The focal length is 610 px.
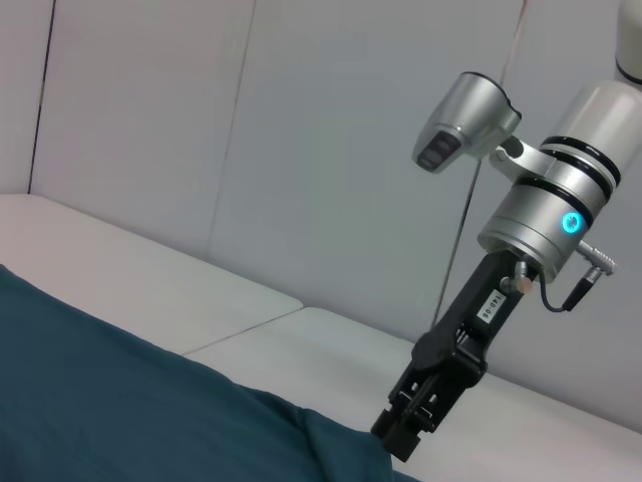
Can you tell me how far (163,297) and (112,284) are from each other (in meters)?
0.07

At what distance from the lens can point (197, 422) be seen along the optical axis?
1.670 feet

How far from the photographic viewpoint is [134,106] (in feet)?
3.33

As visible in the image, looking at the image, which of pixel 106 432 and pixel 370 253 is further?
pixel 370 253

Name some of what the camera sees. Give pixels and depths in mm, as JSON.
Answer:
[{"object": "grey wall", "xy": [301, 152], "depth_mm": 894}]

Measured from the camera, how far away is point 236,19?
91.9 cm

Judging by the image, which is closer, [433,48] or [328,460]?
[328,460]

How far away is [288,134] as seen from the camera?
90.0cm

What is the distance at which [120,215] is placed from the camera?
104.9cm

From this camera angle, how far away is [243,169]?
0.94m

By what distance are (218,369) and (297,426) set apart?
0.399ft

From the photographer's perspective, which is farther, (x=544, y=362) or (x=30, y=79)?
(x=30, y=79)

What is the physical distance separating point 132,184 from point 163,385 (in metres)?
0.56

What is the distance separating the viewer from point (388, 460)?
0.50 metres

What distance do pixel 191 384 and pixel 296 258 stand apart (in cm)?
37.4

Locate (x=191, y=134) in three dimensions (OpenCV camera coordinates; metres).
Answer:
(-0.196, -0.176, 0.974)

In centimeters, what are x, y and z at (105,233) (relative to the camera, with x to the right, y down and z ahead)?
(-33.6, -1.8, 98.9)

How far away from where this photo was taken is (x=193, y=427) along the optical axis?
499mm
